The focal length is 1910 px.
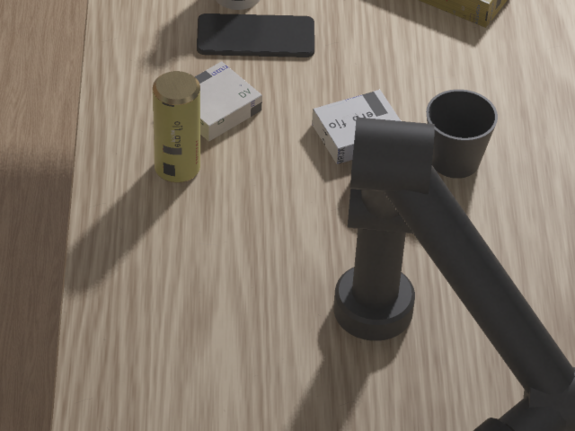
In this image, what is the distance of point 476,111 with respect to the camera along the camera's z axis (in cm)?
221.0

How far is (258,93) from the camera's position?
2257 millimetres

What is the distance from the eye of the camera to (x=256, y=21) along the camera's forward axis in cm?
237.0

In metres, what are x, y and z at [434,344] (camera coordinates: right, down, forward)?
(0.158, 0.138, 2.048)

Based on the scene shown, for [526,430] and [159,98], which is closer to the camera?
[526,430]

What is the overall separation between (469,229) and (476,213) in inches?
16.45

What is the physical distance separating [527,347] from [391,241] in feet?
0.71

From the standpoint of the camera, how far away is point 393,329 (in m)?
2.04

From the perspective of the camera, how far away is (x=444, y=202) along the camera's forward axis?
68.72 inches

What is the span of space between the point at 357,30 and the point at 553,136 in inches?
11.40

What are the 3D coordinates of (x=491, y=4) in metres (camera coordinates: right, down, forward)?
(0.254, -0.261, 2.369)

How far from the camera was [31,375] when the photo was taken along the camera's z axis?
314.1cm

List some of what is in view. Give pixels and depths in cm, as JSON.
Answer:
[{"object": "phone", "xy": [255, 35], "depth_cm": 235.2}, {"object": "box", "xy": [225, 101], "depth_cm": 224.7}]

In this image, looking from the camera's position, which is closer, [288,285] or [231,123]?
[288,285]

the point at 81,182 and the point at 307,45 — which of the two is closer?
the point at 81,182

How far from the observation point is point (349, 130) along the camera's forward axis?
222.1cm

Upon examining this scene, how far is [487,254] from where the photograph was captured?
5.819 ft

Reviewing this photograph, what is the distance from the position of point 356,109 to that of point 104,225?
0.33 meters
